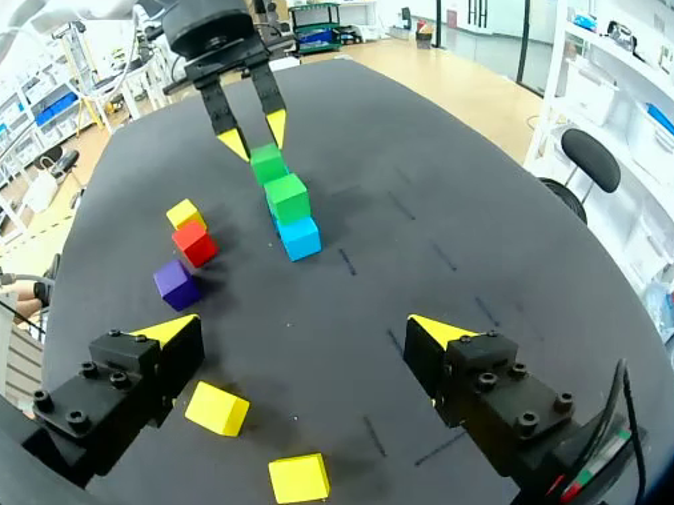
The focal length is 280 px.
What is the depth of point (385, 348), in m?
0.193
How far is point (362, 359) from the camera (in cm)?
19.0
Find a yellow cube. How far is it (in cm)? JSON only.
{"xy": [215, 409], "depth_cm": 14.4}
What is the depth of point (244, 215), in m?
0.308
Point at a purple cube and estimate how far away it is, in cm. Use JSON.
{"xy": [176, 287], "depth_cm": 21.5}
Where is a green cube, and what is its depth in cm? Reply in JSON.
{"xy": [288, 203], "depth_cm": 23.4}
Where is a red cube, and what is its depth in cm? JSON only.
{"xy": [191, 237], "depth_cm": 25.2}
